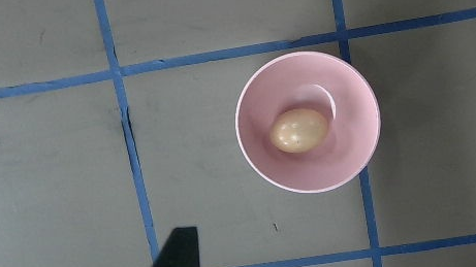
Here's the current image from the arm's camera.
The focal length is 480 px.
What is the remaining forward travel for the fingers to reach the bowl at x=347, y=152? In cm, please. Answer in JSON.

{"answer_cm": 30.7}

Is the egg at x=299, y=130 at a distance of less than 10 centimeters from the tips of the gripper fingers? Answer in JSON.

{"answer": false}

Is the closest approach of the TCP's axis to the bowl at x=347, y=152 within 3.9 centimeters? Answer in JSON.

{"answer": false}

